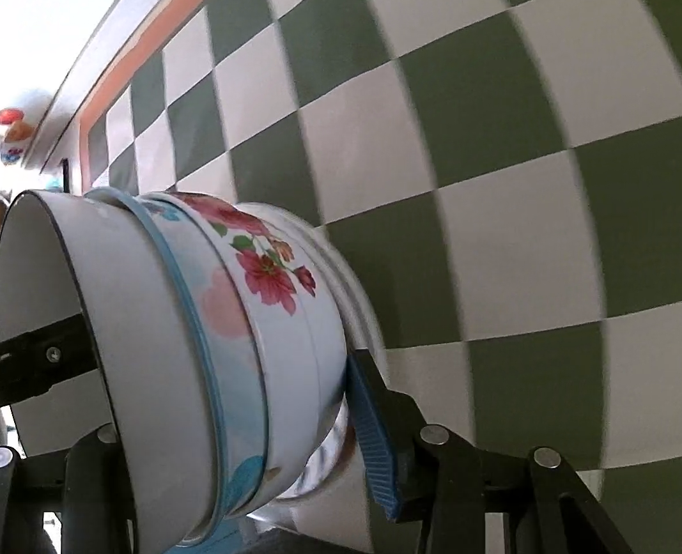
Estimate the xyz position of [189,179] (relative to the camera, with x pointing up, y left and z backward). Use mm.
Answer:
(77, 118, -289)

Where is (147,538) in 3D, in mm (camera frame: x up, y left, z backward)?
(-58, 39, -65)

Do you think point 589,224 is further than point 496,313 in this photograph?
No

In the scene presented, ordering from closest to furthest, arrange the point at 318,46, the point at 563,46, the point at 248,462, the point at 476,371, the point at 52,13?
1. the point at 248,462
2. the point at 563,46
3. the point at 476,371
4. the point at 318,46
5. the point at 52,13

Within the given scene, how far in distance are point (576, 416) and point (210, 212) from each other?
0.573ft

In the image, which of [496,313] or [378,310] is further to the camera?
[378,310]

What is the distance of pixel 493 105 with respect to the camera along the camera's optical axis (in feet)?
0.52

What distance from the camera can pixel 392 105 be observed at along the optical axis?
0.19 meters

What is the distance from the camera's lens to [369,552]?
22.7 cm

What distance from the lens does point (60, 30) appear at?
30.2 centimetres

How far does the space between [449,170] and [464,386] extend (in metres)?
0.10

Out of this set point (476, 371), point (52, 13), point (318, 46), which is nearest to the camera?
point (476, 371)

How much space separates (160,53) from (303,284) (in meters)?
0.33

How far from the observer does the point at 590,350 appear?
148 mm

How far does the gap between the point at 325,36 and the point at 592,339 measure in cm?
21.1

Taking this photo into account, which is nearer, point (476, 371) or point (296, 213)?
point (476, 371)

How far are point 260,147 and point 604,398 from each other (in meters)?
0.24

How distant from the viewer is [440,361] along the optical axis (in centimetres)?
19.1

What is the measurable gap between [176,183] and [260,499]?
0.27 m

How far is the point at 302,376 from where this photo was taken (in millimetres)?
101

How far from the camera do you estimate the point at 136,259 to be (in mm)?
77

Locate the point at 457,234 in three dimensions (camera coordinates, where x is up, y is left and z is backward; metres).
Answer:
(0.019, -0.055, -0.179)

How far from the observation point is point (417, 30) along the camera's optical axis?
17.2 cm
